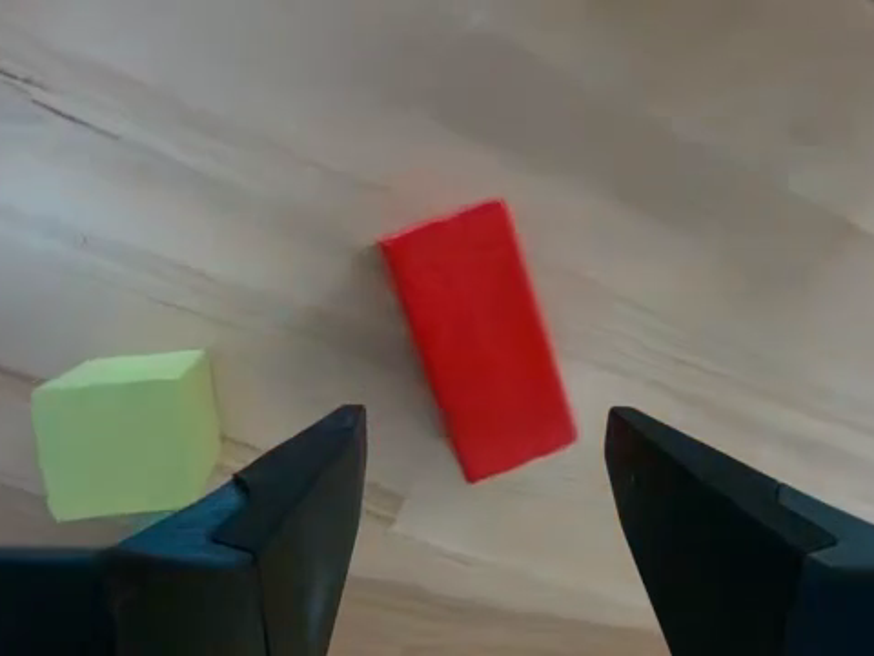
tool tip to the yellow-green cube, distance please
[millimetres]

It's 76 mm.

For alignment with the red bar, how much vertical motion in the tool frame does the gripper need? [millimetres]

Approximately 10 mm up.

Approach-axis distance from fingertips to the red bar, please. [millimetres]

25 mm along the approach axis.

